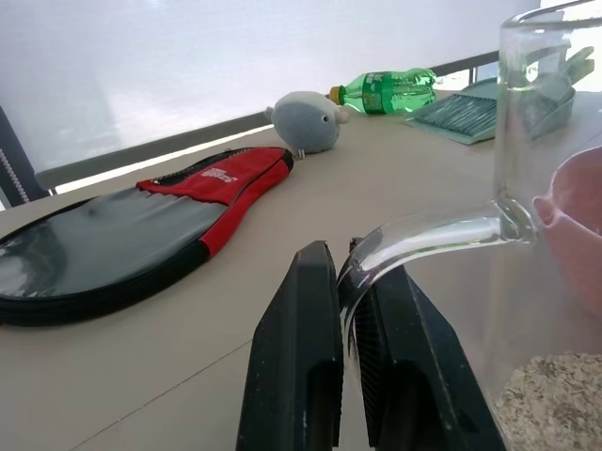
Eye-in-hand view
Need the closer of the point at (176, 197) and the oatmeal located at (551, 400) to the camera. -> It's the oatmeal located at (551, 400).
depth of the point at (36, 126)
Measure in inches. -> Estimated at 22.1 in.
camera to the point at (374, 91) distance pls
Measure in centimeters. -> About 54.4 cm.
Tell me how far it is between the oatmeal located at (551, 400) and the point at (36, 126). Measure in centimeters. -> I'd say 69.2 cm.
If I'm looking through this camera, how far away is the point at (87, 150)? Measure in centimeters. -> Roughly 60.5 cm.
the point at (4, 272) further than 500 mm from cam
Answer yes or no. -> no
